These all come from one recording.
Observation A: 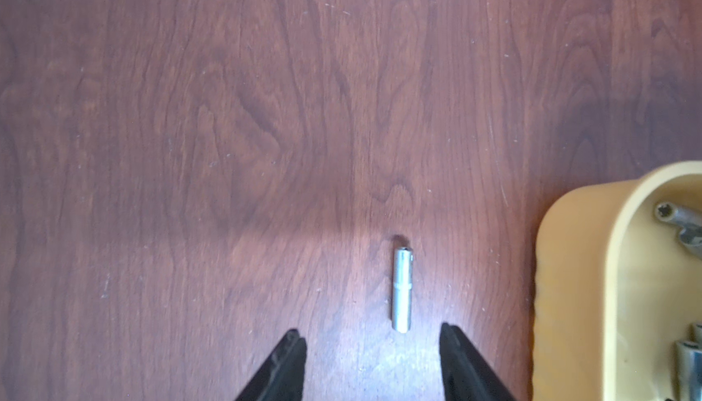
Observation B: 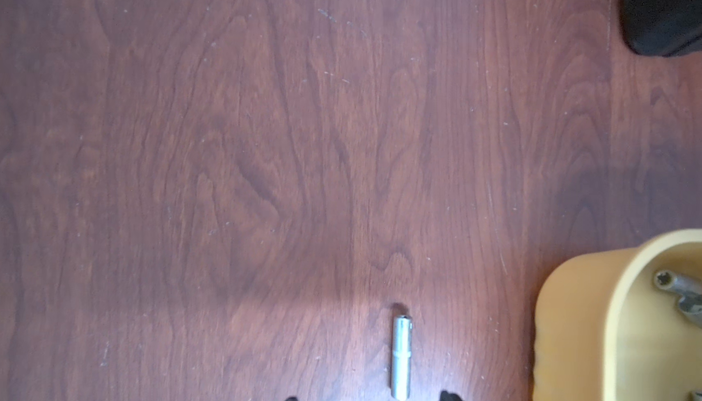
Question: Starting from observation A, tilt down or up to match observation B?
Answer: up

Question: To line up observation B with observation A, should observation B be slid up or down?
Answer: up

